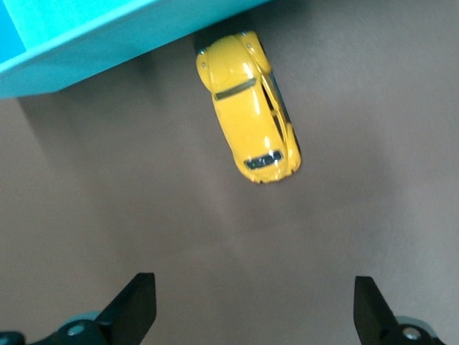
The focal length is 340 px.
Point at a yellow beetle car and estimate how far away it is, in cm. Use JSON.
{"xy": [234, 67], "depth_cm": 22.0}
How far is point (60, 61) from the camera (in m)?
0.19
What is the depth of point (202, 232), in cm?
28.0
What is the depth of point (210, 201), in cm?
27.3
